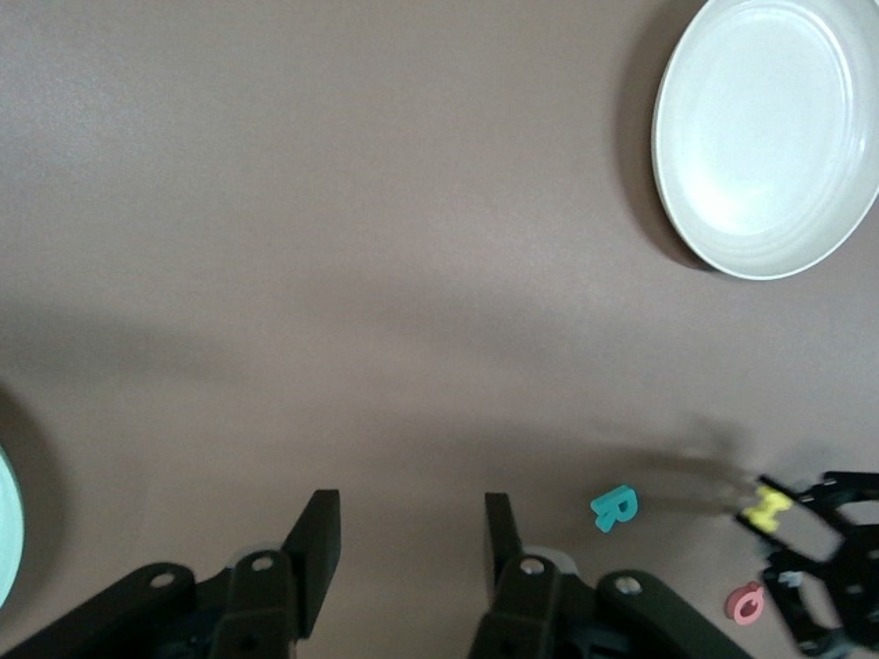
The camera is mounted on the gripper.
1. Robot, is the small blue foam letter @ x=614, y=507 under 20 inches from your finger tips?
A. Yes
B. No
A. Yes
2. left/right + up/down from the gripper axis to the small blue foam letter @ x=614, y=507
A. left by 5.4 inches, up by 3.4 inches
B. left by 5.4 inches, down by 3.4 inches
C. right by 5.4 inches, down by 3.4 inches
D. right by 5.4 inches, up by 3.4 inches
C. right by 5.4 inches, down by 3.4 inches
